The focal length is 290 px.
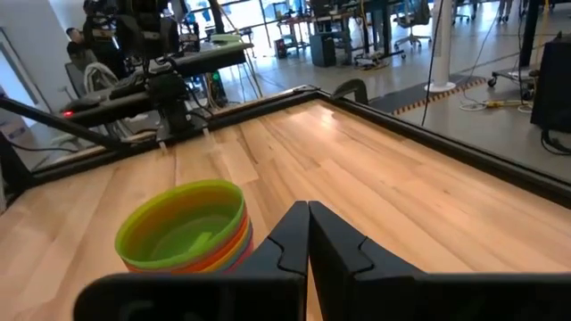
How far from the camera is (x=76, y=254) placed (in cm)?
38.6

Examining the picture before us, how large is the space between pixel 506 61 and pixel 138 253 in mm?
4482

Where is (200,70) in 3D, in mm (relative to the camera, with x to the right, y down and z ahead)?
(-314, -346, 1090)

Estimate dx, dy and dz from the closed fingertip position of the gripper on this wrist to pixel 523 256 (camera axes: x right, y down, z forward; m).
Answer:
(0.203, 0.065, 0.146)

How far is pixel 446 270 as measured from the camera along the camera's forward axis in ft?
0.843

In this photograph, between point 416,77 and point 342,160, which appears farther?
point 416,77

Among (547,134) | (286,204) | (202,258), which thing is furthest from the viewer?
(547,134)

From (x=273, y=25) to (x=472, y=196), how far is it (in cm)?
529.1

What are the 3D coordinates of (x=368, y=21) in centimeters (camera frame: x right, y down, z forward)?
(135.5, -225.4, 460.7)

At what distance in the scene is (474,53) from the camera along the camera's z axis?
387.0 centimetres

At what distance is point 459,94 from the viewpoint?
119.64 inches

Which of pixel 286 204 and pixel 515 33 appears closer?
pixel 286 204

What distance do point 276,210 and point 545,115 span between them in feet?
8.154

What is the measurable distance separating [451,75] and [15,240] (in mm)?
4110

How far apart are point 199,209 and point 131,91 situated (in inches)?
38.51

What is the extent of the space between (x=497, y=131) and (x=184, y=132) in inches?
96.35

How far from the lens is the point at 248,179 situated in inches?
18.74

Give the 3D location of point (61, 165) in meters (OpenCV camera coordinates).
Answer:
(-0.528, 0.007, 0.680)

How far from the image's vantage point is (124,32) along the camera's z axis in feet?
1.622

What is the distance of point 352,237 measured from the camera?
0.074 m

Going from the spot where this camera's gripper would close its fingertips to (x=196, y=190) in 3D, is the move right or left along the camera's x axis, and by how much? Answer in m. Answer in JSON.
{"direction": "left", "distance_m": 0.105}

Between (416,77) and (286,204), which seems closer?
(286,204)

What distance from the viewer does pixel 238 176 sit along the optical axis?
48.9 centimetres

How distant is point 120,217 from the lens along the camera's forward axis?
0.450 meters

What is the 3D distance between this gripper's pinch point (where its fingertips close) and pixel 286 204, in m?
0.287

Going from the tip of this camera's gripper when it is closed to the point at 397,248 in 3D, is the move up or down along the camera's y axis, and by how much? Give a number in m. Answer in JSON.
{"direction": "down", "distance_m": 0.068}

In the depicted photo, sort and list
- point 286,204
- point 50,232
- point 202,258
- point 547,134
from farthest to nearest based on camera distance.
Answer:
point 547,134
point 50,232
point 286,204
point 202,258
